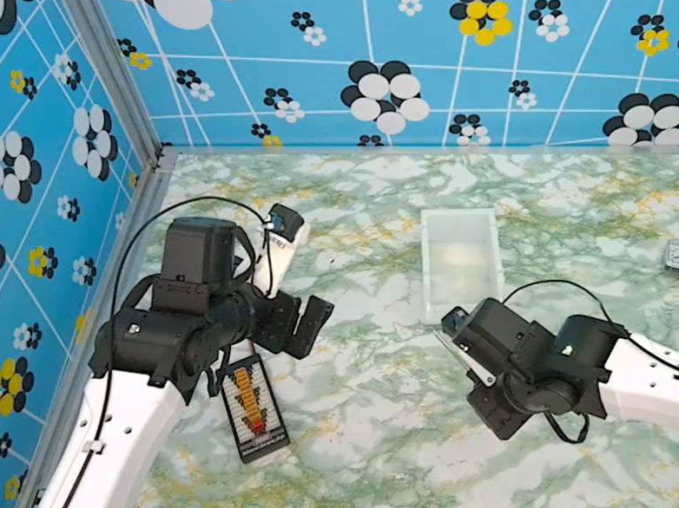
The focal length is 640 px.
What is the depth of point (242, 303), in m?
0.630
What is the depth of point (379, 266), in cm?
106.2
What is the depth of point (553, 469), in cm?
85.3
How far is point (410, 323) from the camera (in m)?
0.993
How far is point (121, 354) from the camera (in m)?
0.499
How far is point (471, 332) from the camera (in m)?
0.635
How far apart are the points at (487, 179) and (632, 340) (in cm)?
65.5
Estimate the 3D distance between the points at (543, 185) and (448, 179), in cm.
17.5
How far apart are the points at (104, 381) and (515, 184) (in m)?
0.828
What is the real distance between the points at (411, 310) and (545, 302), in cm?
21.5
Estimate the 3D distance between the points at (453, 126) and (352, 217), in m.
0.274
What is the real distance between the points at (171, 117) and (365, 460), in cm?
75.0
